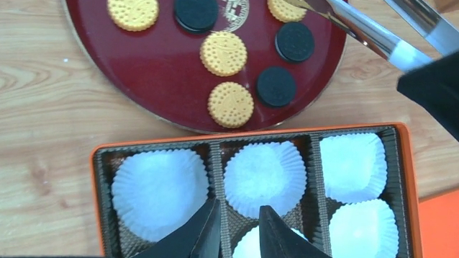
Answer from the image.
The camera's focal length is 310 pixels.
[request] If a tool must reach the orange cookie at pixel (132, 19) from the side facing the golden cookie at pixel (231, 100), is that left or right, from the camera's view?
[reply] right
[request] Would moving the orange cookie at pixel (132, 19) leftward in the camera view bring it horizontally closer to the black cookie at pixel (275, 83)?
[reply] no
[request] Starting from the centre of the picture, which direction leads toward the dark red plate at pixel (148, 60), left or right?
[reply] left
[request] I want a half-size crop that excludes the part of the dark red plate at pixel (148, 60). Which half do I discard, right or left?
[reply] left
